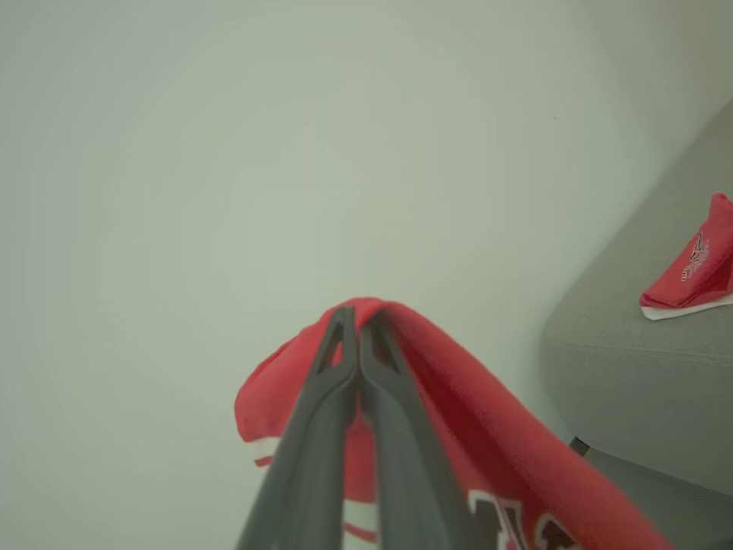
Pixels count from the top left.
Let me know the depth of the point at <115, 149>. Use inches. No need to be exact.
17 inches.
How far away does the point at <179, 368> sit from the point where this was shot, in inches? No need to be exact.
18 inches.
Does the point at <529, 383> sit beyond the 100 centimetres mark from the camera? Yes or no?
No.
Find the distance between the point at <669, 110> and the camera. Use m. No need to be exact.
0.88 metres.
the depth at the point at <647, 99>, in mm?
840 millimetres.
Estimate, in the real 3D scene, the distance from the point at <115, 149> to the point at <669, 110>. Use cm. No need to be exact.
116 centimetres.
